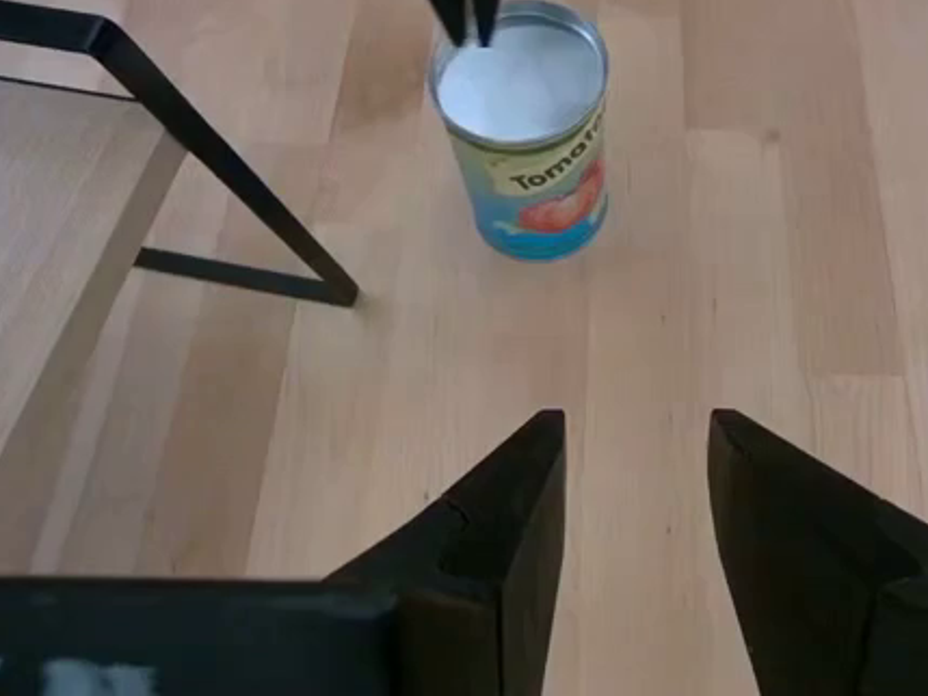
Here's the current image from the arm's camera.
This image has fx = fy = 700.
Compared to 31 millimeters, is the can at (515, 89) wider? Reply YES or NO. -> YES.
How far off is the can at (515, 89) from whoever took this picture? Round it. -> Approximately 26 centimeters.
